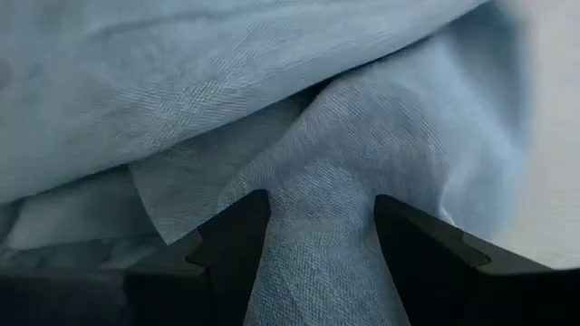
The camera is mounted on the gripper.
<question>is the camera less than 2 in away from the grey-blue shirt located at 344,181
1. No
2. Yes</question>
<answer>1.</answer>
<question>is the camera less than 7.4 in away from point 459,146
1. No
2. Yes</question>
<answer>2.</answer>
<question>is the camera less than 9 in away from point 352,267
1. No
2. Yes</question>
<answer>2.</answer>
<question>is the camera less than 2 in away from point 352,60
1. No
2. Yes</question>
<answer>1.</answer>
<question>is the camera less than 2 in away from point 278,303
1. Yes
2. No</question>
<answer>2.</answer>
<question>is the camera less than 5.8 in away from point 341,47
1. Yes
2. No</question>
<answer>1.</answer>
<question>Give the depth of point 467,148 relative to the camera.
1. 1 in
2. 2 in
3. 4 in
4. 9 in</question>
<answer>3.</answer>
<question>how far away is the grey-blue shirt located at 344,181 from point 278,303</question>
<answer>2 in</answer>
